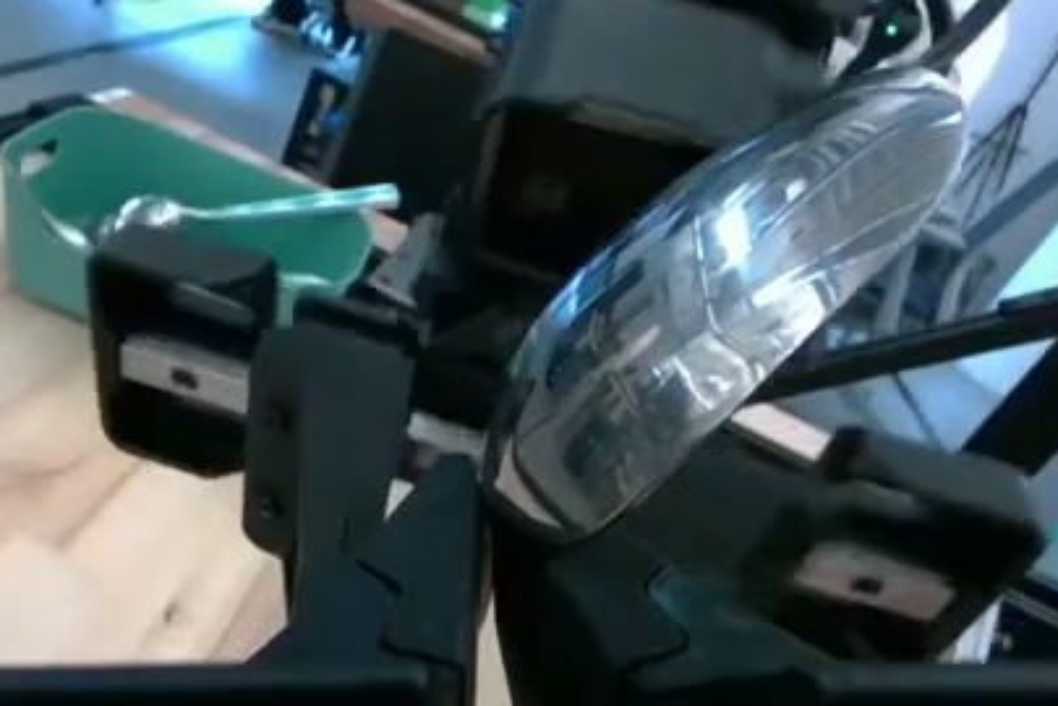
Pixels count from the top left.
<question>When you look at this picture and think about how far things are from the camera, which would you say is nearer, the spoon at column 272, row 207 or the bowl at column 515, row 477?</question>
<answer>The bowl.</answer>
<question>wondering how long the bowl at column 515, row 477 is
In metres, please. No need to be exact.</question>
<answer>0.06 metres.</answer>
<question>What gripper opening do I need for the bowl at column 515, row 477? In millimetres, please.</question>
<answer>19 millimetres.</answer>
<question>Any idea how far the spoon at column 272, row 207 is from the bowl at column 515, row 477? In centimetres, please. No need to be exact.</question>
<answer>48 centimetres.</answer>
